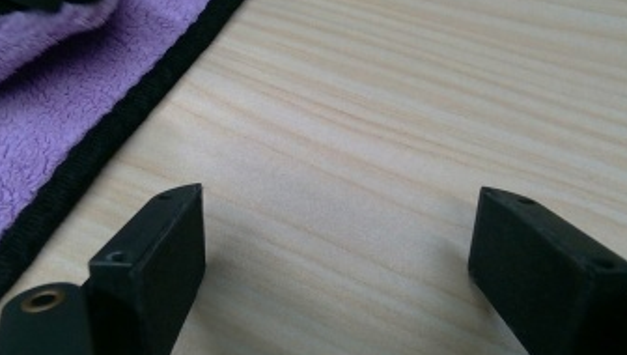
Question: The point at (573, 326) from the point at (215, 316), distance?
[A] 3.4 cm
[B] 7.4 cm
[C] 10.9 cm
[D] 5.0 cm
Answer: B

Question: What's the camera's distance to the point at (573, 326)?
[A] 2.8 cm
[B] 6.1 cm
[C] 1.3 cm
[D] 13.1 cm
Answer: B

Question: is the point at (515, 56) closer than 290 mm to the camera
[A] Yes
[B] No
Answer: A

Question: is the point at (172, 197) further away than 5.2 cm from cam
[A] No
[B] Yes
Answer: B

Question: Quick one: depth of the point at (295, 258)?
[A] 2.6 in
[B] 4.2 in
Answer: B

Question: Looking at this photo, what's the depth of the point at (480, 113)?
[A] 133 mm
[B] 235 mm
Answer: A

